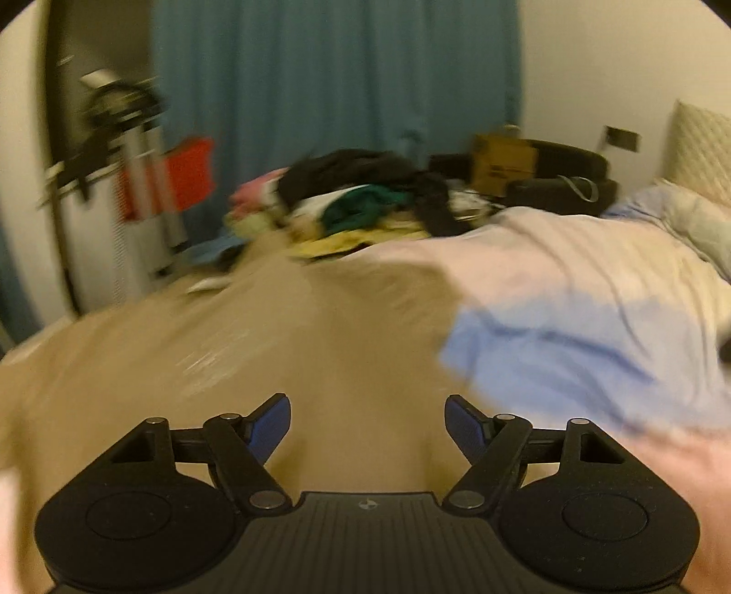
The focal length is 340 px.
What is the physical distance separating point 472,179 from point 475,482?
158.9 cm

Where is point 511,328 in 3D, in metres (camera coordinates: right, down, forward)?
(0.142, 0.007, 0.324)

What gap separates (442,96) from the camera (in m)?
1.356

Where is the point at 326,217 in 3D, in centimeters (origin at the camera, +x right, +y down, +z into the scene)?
(-13.2, -30.9, 98.3)

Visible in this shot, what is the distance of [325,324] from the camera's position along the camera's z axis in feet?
0.938

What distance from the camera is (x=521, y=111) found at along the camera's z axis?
151.1cm

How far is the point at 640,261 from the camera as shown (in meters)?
0.428

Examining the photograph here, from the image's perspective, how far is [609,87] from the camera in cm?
97.9

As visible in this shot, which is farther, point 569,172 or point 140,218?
point 569,172

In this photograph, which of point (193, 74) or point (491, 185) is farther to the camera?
point (491, 185)

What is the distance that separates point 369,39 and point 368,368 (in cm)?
147.7

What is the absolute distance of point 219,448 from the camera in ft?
0.258

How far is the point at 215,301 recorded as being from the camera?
319 mm

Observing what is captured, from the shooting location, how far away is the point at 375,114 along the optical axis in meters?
1.265

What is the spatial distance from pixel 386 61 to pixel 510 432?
1556 millimetres

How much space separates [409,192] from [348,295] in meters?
0.866

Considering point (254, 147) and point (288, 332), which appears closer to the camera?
point (288, 332)

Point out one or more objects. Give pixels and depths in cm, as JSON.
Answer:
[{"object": "tan garment", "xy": [256, 347], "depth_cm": 26.8}, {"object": "teal curtain", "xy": [338, 82], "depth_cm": 115.6}]
